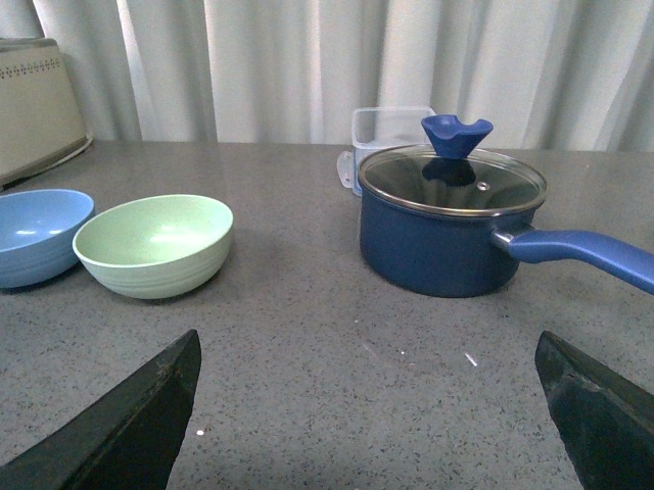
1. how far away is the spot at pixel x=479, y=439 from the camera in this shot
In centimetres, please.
Somewhere near 24.6 centimetres.
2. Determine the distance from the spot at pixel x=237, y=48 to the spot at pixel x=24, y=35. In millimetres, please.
Estimated: 375 millimetres.
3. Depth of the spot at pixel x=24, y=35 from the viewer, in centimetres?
Approximately 70.5 centimetres.
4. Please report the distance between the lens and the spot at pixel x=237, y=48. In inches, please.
Roughly 27.5 inches from the viewpoint.
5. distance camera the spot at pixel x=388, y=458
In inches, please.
Approximately 9.3 inches.
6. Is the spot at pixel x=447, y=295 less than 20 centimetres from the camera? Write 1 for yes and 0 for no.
0
